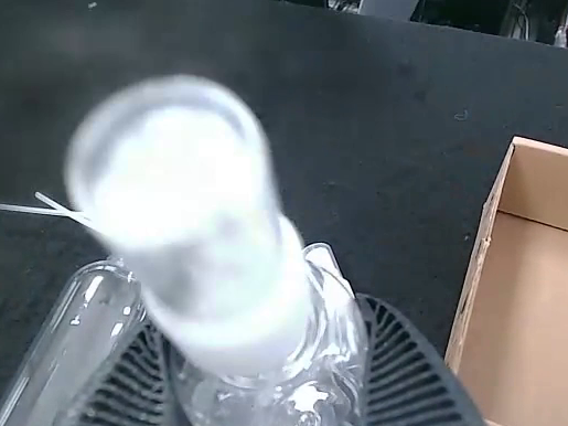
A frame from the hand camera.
Q: Distance of the spot at <247, 34> from the lens? Round it.
A: Somewhere near 14 inches.
Q: Is distance camera to the spot at <520, 146> smaller than 6.3 inches? (Y/N)
A: N.
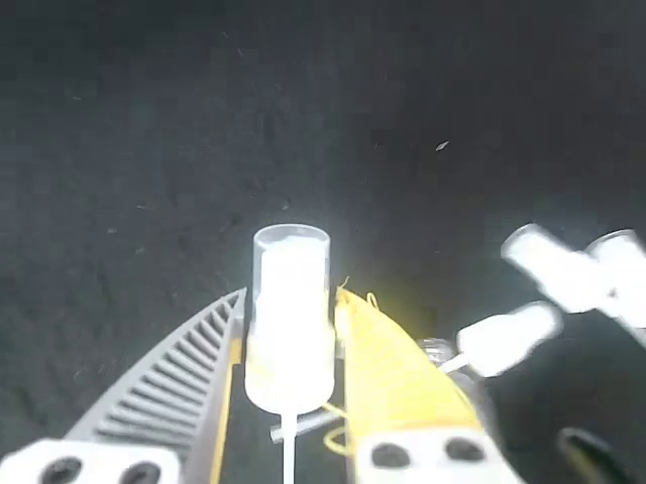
Q: Distance of the spot at <307, 375> from the lens? Round it.
A: Somewhere near 5 inches.
Q: Is distance camera to the spot at <142, 199> smaller than 12 inches? (Y/N)
A: Y.
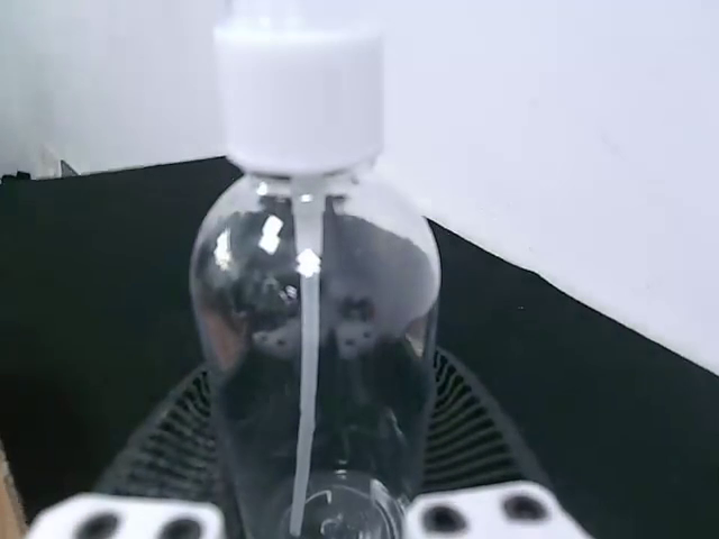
Q: Distance of the spot at <600, 256> from the lens? Round it.
A: Somewhere near 15 inches.
Q: Is distance camera to the spot at <617, 20> smaller than 30 inches? (Y/N)
A: Y.
